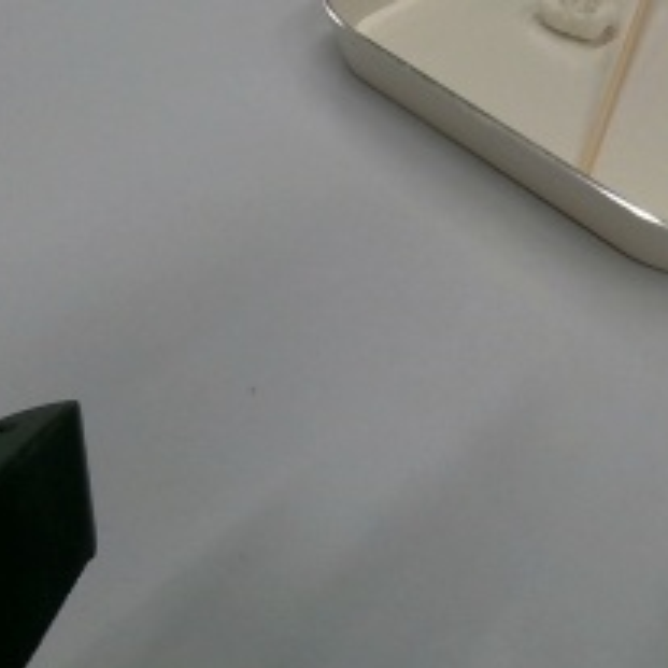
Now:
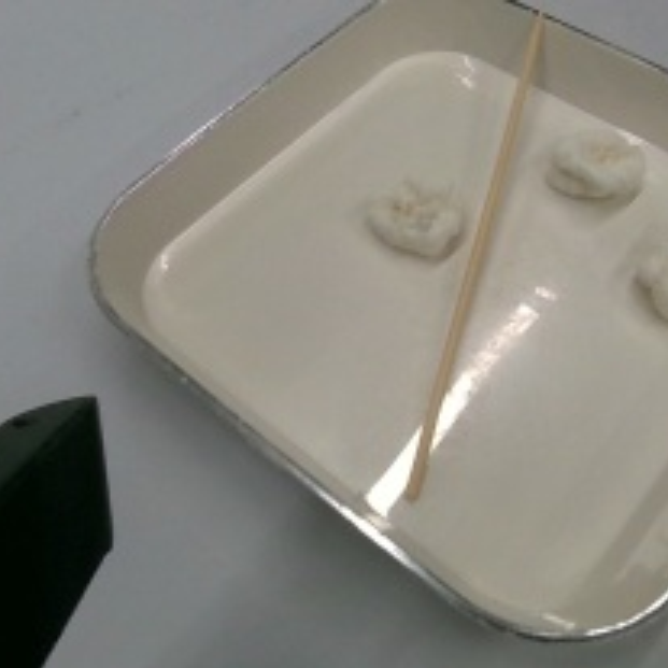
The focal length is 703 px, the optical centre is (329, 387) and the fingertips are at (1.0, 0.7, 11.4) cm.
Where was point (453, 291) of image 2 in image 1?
[609, 67]
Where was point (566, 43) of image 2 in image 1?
out of view
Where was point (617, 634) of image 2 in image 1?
out of view
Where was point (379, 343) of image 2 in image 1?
[549, 91]
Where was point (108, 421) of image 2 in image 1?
[323, 135]
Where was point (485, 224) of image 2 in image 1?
[634, 26]
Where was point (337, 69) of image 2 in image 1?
out of view
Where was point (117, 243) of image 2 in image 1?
out of view
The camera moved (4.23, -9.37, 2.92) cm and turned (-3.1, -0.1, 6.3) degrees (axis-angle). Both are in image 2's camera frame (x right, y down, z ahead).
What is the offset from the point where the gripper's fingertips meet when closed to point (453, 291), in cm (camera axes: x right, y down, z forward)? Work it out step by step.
Match in image 1: (609, 67)
Lens distortion: small
With the camera's turn undone = (609, 67) rotated by (3.1, 0.1, -6.3) degrees = (578, -10)
Shift in y = -10 - 291 = -301 px
Pixels from centre = -10 - 387 = -397 px
Depth = (focal length * move down - pixels from centre * move ahead) / shift = (703 * (-9.37) - (-397) * 2.92) / (-301) = (-6587.11 - (-1159.24)) / (-301) = -5427.87 / (-301) = 18.0 cm
Right of the camera = (x - centre x) * depth / focal length = (453 - 329) * 18.0 / 703 = 3.2 cm
Down from the camera = (y - centre y) * depth / focal length = (291 - 387) * 18.0 / 703 = -2.5 cm
Offset = (right, down, depth) - fingertips = (3.2, -2.5, 18.0) - (1.0, 0.7, 11.4) = (2.2, -3.2, 6.6) cm
Between the fingers? no
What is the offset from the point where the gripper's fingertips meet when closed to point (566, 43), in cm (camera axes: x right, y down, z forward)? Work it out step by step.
Match in image 1: out of view, so can't triangulate
Depth by eye ≈ 19.9 cm
Right of the camera = (x - centre x) * depth / focal length = (566 - 329) * 19.9 / 703 = 6.7 cm
Down from the camera = (y - centre y) * depth / focal length = (43 - 387) * 19.9 / 703 = -9.7 cm
Offset = (right, down, depth) - fingertips = (6.7, -9.7, 19.9) - (1.0, 0.7, 11.4) = (5.7, -10.4, 8.5) cm
Between the fingers? no
